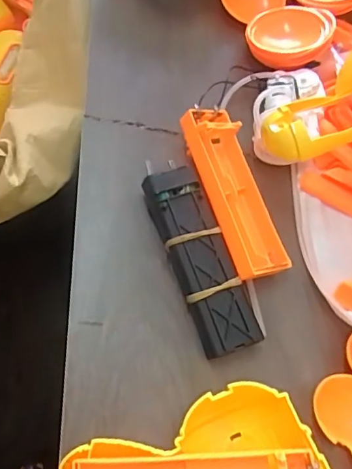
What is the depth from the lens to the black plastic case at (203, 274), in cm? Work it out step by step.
Opposite edges: (165, 170), (236, 350)
Real size across the view: about 11.4 cm
Apparent size = sqrt((236 - 165)^2 + (350 - 170)^2) = 193 px
Focal length: about 480 px
Distance = focal length * real size / apparent size = 480 * 11.4 / 193 = 28.4 cm
